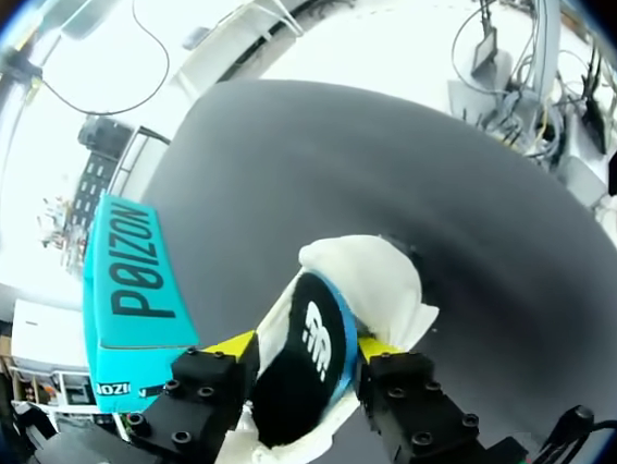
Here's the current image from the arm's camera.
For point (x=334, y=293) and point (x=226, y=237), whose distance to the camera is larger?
point (x=226, y=237)

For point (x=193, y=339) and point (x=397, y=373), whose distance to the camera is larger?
point (x=193, y=339)

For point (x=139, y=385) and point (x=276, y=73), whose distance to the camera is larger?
point (x=276, y=73)

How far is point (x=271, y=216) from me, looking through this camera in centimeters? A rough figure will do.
27 cm

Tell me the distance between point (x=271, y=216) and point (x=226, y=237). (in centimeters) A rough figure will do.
8 cm

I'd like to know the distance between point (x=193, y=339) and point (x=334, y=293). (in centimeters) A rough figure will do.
28 cm

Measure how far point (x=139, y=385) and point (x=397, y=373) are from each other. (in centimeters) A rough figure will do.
39 cm

